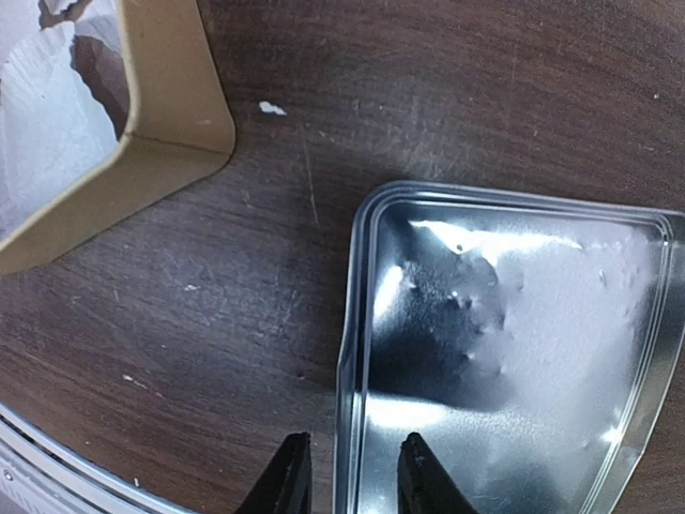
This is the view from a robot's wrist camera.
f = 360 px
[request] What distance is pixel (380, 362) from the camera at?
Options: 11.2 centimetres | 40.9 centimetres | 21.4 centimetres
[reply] 11.2 centimetres
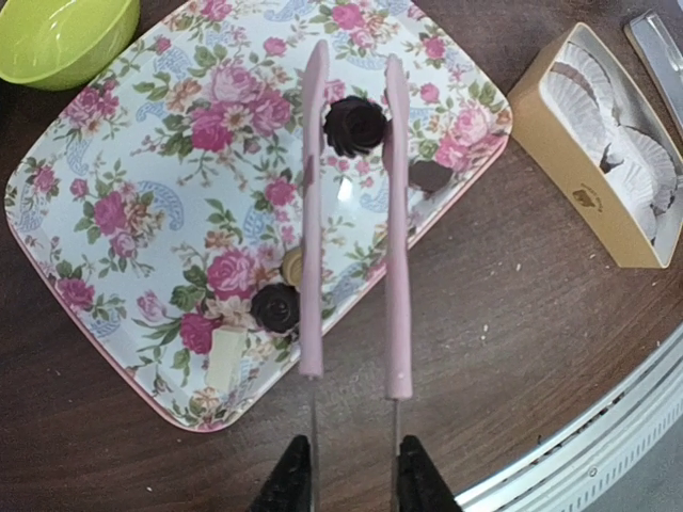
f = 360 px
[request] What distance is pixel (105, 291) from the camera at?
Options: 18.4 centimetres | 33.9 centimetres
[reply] 18.4 centimetres
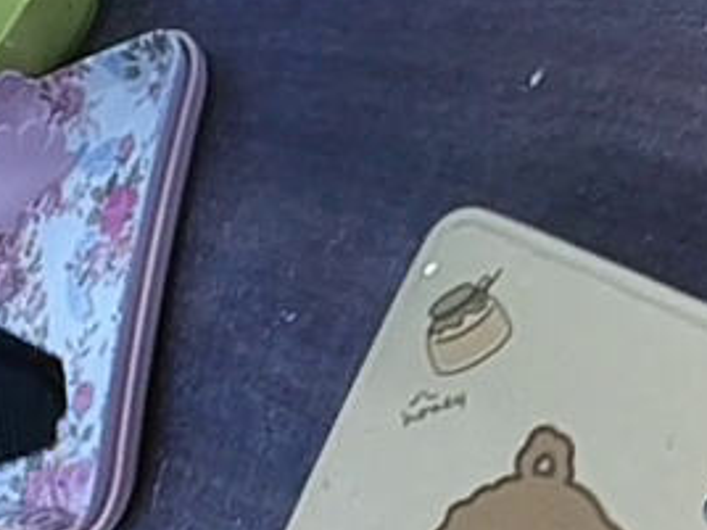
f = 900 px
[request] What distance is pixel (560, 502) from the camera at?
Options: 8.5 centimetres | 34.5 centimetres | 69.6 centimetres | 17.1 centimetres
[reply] 17.1 centimetres
